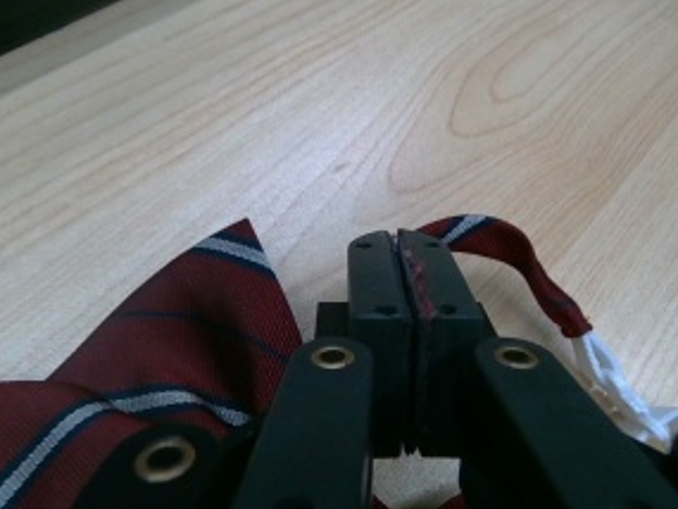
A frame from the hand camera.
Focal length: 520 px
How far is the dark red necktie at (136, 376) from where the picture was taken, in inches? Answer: Looking through the camera, the dark red necktie at (136, 376) is about 3.6 inches away.
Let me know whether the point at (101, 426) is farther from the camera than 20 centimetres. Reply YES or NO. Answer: NO.
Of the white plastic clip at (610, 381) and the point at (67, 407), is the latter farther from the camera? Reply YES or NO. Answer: NO.
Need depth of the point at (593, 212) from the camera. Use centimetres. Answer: The camera is separated from the point at (593, 212) by 15.0 centimetres.
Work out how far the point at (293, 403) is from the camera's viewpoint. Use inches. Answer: The estimated depth of the point at (293, 403) from the camera is 2.5 inches.
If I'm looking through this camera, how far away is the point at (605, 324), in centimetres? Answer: Relative to the camera, the point at (605, 324) sits at a depth of 13.5 centimetres.
